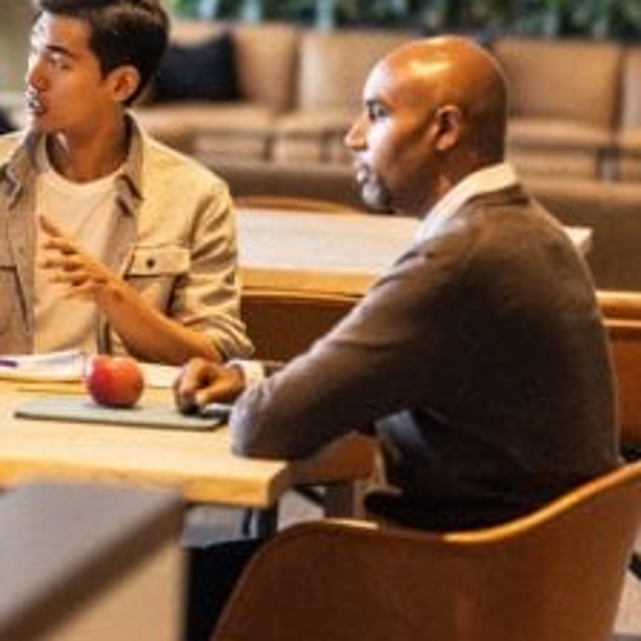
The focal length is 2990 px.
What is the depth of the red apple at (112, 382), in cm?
393.0
